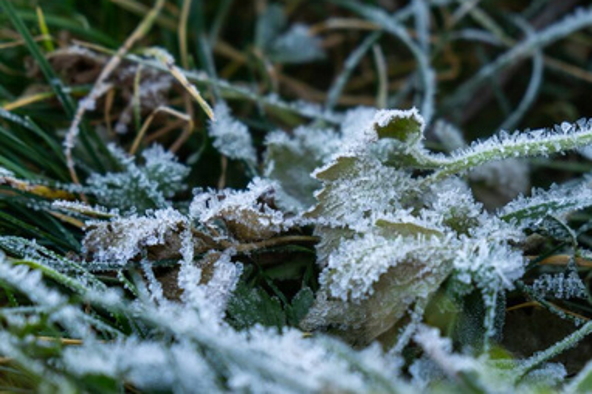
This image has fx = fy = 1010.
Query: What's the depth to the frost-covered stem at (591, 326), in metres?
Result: 0.189m.
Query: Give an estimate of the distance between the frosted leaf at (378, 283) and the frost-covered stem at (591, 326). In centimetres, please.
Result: 4.1cm.
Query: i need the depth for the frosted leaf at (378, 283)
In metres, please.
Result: 0.189m.
